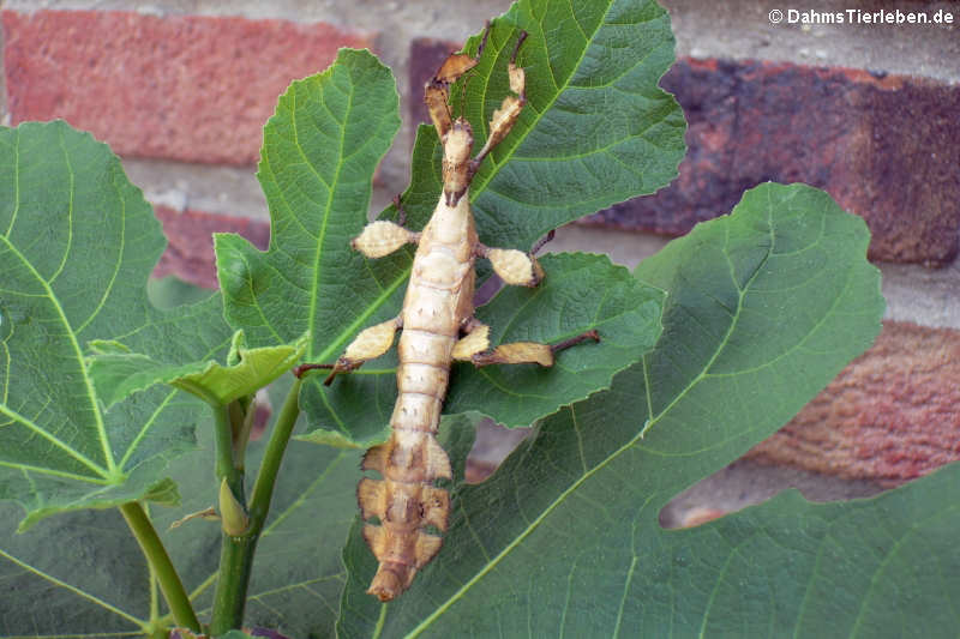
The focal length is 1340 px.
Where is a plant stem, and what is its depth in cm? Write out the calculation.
Position in the image: (258, 516)
Edge pixels: (215, 636), (297, 381)
Apparent size = sqrt((297 - 215)**2 + (636 - 381)**2) = 268 px
True size ~ 6.6 cm
Distance from the camera = focal length * true size / apparent size = 1340 * 6.6 / 268 = 33.0 cm
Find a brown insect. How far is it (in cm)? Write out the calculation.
Position in the image: (436, 336)
Edge pixels: (388, 600), (489, 24)
Apparent size = sqrt((489 - 388)**2 + (600 - 24)**2) = 585 px
True size ~ 14.5 cm
Distance from the camera = focal length * true size / apparent size = 1340 * 14.5 / 585 = 33.2 cm
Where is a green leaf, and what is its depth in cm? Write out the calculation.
Position in the image: (665, 442)
Edge pixels: (343, 634), (876, 289)
Apparent size = sqrt((876 - 343)**2 + (634 - 289)**2) = 635 px
True size ~ 15.6 cm
Distance from the camera = focal length * true size / apparent size = 1340 * 15.6 / 635 = 32.9 cm
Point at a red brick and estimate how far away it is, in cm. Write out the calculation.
Position in the image: (201, 242)
Edge pixels: (161, 255), (269, 224)
Apparent size = sqrt((269 - 161)**2 + (255 - 224)**2) = 112 px
True size ~ 4.7 cm
Distance from the camera = focal length * true size / apparent size = 1340 * 4.7 / 112 = 56.2 cm
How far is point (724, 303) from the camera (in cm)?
33.2
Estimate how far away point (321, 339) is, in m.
0.344
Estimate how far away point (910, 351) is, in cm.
45.0
